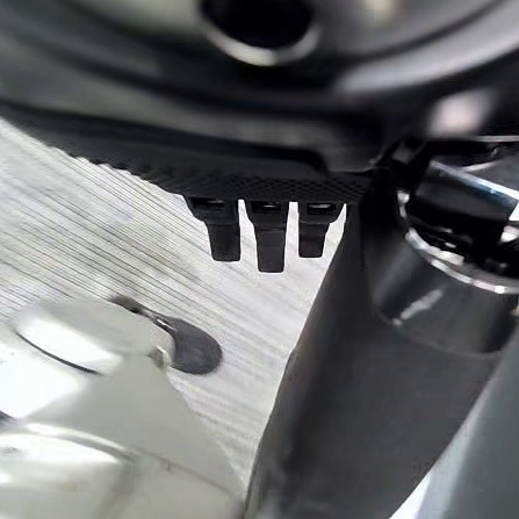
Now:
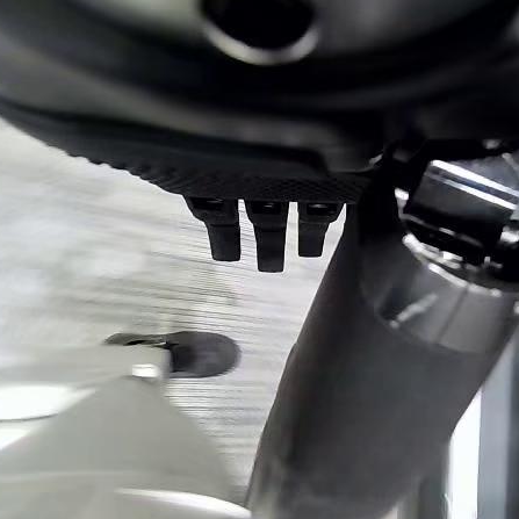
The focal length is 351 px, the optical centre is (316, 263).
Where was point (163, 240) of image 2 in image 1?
[176, 217]
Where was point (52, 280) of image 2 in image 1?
[56, 217]
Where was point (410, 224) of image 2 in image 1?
on the gripper
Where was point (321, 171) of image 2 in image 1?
on the gripper
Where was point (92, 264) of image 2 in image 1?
[101, 215]
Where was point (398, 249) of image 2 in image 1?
on the gripper
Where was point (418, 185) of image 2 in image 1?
on the gripper
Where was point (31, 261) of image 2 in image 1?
[43, 193]
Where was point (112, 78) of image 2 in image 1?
on the gripper
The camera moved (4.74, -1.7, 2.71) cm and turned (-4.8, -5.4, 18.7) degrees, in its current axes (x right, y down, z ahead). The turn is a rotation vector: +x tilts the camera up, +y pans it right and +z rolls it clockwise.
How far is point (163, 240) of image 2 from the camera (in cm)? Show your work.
Match in image 1: (176, 217)
Lens distortion: small
Without the rotation = (176, 217) rotated by (4.8, 5.4, -18.7) degrees = (200, 230)
Parallax in x = 200 − 163 = 37 px
Pixels from centre = 200 − 316 = -116 px
Depth = (focal length × move right − pixels from centre × move ahead) ÷ parallax = (351 × 4.74 − (-116) × 2.71) ÷ 37 = (1663.74 − (-314.36)) ÷ 37 = 1978.1 ÷ 37 = 53.5 cm
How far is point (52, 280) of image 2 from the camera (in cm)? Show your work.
Match in image 1: (56, 217)
Lens distortion: small
Without the rotation = (56, 217) rotated by (4.8, 5.4, -18.7) degrees = (97, 267)
Parallax in x = 97 − 52 = 45 px
Pixels from centre = 97 − 316 = -219 px
Depth = (focal length × move right − pixels from centre × move ahead) ÷ parallax = (351 × 4.74 − (-219) × 2.71) ÷ 45 = (1663.74 − (-593.49)) ÷ 45 = 2257.23 ÷ 45 = 50.2 cm
